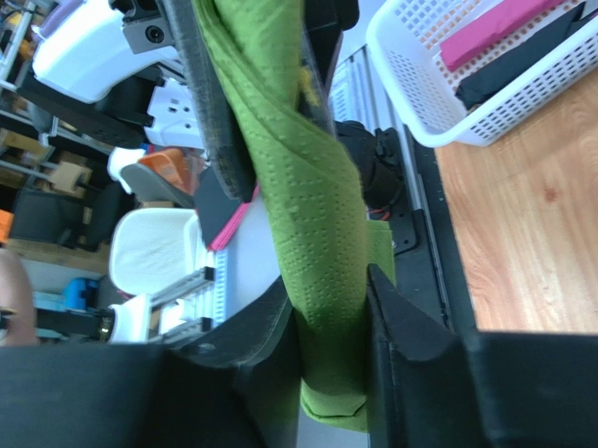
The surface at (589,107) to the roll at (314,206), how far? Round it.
46 centimetres.

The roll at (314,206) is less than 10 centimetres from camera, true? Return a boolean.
True

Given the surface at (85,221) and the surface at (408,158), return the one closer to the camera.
The surface at (408,158).

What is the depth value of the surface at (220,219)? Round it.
90 centimetres.

